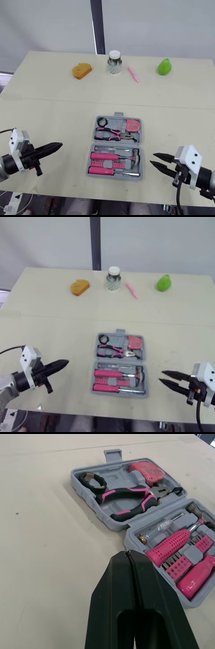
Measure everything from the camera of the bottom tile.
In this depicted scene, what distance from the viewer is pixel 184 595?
18.8cm

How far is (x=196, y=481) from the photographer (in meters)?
0.409

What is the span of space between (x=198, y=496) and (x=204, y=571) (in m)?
0.218

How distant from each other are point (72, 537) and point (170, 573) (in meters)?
0.120

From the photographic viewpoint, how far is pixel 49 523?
0.210 meters

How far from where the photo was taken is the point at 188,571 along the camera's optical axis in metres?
0.213

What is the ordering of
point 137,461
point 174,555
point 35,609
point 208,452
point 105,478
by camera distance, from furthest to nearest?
point 208,452 > point 137,461 > point 105,478 > point 174,555 > point 35,609

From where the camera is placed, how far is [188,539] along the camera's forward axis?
0.807ft

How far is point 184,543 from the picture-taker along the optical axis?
0.235 m

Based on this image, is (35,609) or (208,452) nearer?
(35,609)

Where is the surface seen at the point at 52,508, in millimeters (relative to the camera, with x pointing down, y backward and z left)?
(-42, -224, 70)

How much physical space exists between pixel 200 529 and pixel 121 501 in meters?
0.130

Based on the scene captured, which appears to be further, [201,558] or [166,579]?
[201,558]

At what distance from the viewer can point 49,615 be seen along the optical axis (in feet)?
0.485

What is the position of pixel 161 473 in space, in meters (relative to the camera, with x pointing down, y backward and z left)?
(-0.128, -0.325, -0.100)

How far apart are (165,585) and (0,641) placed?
129 mm

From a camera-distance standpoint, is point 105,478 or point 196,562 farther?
point 105,478

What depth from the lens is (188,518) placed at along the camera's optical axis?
10.84 inches

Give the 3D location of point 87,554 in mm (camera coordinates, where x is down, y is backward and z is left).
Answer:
(14, -198, 23)

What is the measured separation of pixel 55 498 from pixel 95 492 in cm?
5.6

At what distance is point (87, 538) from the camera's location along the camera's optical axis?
210mm

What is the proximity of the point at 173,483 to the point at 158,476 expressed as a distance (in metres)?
0.041

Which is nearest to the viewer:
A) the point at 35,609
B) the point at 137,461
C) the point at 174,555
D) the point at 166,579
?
the point at 35,609
